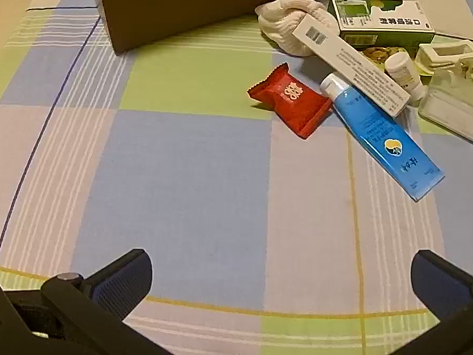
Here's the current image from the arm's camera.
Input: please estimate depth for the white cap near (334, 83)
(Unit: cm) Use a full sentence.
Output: The distance from the camera to the white cap near (334, 83) is 36.8 cm.
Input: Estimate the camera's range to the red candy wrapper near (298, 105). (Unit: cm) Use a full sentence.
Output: In camera coordinates, the red candy wrapper near (298, 105) has a depth of 35.7 cm.
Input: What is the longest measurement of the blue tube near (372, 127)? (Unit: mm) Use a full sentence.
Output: The length of the blue tube near (372, 127) is about 141 mm.
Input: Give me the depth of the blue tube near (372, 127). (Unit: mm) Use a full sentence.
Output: Looking through the camera, the blue tube near (372, 127) is about 361 mm away.
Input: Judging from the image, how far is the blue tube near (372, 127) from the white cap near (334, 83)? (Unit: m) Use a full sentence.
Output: The 3D distance between the blue tube near (372, 127) and the white cap near (334, 83) comes to 0.054 m.
